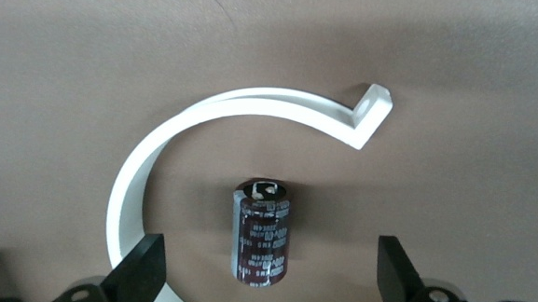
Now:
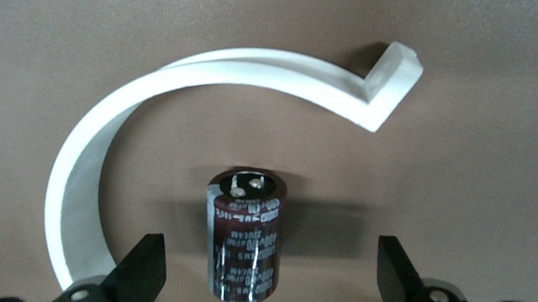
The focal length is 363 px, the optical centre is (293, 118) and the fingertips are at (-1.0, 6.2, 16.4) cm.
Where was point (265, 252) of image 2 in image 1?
[278, 242]
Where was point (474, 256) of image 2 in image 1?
[442, 250]
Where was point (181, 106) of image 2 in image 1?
[213, 131]
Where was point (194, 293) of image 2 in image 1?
[220, 276]
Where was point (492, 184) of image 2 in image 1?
[453, 191]
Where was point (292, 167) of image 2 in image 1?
[298, 177]
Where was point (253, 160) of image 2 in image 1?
[267, 172]
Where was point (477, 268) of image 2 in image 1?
[446, 260]
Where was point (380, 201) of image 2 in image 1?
[368, 203]
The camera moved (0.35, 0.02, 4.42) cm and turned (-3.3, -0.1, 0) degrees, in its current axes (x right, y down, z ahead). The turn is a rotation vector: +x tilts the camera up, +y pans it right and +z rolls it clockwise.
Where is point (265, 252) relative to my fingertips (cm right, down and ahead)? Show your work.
Match in image 1: (278, 242)
Lens distortion: small
Corrected for the turn = (278, 242) rotated by (3.3, 0.1, 0) degrees = (279, 219)
Disparity in y = 219 − 252 = -33 px
Pixels from centre = 219 − 118 = 101 px
Depth = (focal length × move down − pixels from centre × move ahead) ÷ disparity = (363 × 0.02 − 101 × 4.42) ÷ (-33) = (7.26 − 446.42) ÷ (-33) = -439.16 ÷ (-33) = 13.3 cm
Right of the camera = (x − centre x) × depth ÷ focal length = (265 − 293) × 13.3 ÷ 363 = -1.0 cm
Down from the camera = (y − centre y) × depth ÷ focal length = (252 − 118) × 13.3 ÷ 363 = 4.9 cm
From the fingertips = (right, down, depth) − fingertips = (-1.0, 4.9, 13.3) − (-1.0, 6.2, 16.4) = (0.0, -1.3, -3.1) cm
If I closed now, would that point be between the fingertips? maybe
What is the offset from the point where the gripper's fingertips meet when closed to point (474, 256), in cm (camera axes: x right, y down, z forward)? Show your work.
Match in image 1: (442, 250)
Lens distortion: small
Corrected for the turn = (442, 250) rotated by (3.3, 0.1, 0) degrees = (440, 227)
Disparity in x = 440 − 474 = -34 px
Pixels from centre = 440 − 293 = 147 px
Depth = (focal length × move right − pixels from centre × move ahead) ÷ disparity = (363 × 0.35 − 147 × 4.42) ÷ (-34) = (127.05 − 649.74) ÷ (-34) = -522.69 ÷ (-34) = 15.4 cm
Right of the camera = (x − centre x) × depth ÷ focal length = (474 − 293) × 15.4 ÷ 363 = 7.7 cm
Down from the camera = (y − centre y) × depth ÷ focal length = (256 − 118) × 15.4 ÷ 363 = 5.9 cm
From the fingertips = (right, down, depth) − fingertips = (7.7, 5.9, 15.4) − (-1.0, 6.2, 16.4) = (8.7, -0.3, -1.0) cm
If I closed now, would that point be between the fingertips? no
